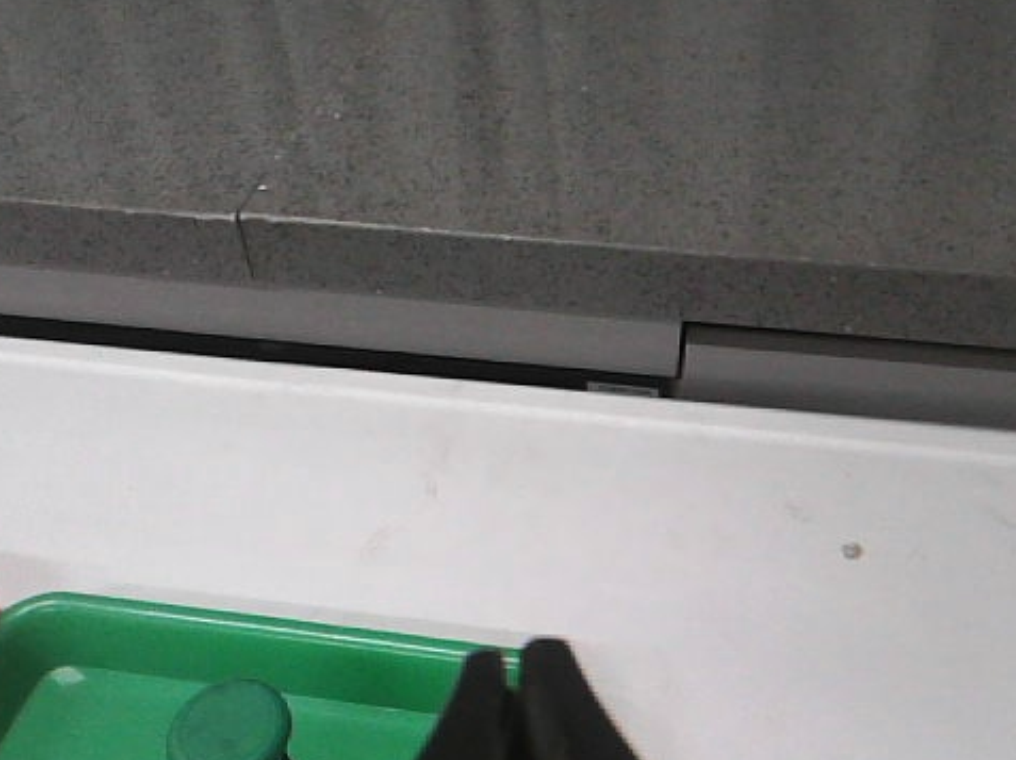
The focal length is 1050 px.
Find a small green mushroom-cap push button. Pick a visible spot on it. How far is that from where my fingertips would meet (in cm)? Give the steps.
Where the fingertips would meet: pixel (533, 727), depth ≈ 11.7 cm
Small green mushroom-cap push button: pixel (226, 739), depth ≈ 33.1 cm
Ahead = object depth − fingertip depth = 33.1 − 11.7 = 21.4 cm
Right of the fingertips ≈ -9.1 cm
Down from the fingertips ≈ 6.2 cm
Straight-line distance = √(ahead² + right² + down²) = √(21.4² + (-9.1)² + 6.2²) = 24.1 cm
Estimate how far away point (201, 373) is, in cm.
58.8
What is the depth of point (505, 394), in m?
0.564
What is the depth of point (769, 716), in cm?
41.7
